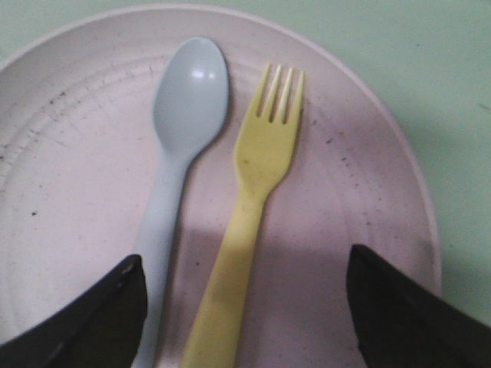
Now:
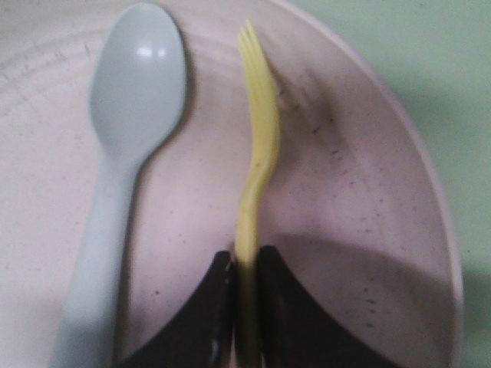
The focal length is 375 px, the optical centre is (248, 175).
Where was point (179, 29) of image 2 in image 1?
[224, 58]
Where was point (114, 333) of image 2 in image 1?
[162, 294]
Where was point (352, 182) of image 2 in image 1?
[357, 184]
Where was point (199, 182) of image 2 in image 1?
[234, 178]
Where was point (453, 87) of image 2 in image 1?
[441, 112]
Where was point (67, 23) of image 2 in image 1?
[136, 49]
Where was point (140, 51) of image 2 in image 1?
[194, 74]
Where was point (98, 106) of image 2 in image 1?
[158, 115]
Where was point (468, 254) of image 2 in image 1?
[449, 247]
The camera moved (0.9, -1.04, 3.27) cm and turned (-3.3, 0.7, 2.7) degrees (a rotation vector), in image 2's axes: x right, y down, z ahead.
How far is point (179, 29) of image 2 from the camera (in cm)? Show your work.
In image 1: (224, 58)
Lens distortion: small
Corrected for the turn = (224, 58) rotated by (3.3, -0.7, -2.7) degrees = (213, 35)
Parallax in x = 213 - 179 = 34 px
Pixels from centre = 213 - 248 = -35 px
Depth = (focal length × move right - pixels from centre × move ahead) / parallax = (375 × 0.9 - (-35) × 3.27) / 34 = (337.5 - (-114.45)) / 34 = 451.95 / 34 = 13.3 cm
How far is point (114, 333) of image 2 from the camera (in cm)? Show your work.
In image 1: (162, 294)
Lens distortion: small
Corrected for the turn = (162, 294) rotated by (3.3, -0.7, -2.7) degrees = (164, 275)
Parallax in y = 275 - 333 = -58 px
Pixels from centre = 275 - 175 = 100 px
Depth = (focal length × move down - pixels from centre × move ahead) / parallax = (375 × (-1.04) - 100 × 3.27) / (-58) = (-390 - 327) / (-58) = -717 / (-58) = 12.4 cm
